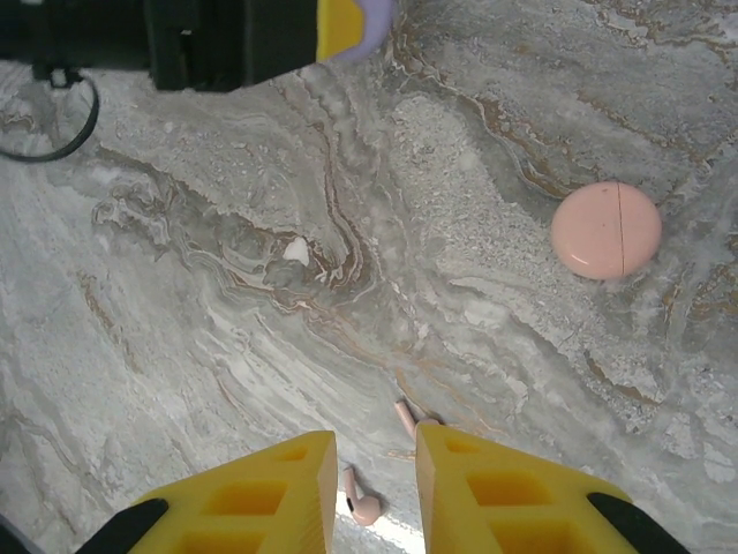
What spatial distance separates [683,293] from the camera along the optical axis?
0.716 ft

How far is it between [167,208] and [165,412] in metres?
0.162

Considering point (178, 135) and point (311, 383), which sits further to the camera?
point (178, 135)

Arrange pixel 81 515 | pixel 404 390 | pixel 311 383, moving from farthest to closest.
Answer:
1. pixel 81 515
2. pixel 311 383
3. pixel 404 390

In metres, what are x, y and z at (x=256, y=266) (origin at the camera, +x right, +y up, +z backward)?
(-0.082, 0.008, -0.323)

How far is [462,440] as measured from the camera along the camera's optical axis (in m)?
0.082

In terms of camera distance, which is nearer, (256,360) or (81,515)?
(256,360)

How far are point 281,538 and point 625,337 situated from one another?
0.220m

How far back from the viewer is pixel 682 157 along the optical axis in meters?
0.228

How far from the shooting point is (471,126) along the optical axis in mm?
275

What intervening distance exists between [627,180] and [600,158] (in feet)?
0.062

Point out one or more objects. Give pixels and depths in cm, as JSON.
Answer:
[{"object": "pink charging case", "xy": [605, 229], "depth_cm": 21.7}]

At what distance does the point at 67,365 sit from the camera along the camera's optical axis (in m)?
0.386

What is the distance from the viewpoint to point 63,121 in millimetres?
444

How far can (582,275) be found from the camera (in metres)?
0.227

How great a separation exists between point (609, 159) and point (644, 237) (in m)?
0.054

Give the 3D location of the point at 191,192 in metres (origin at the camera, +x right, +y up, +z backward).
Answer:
(-0.143, 0.068, -0.360)

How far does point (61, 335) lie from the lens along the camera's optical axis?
39.5cm
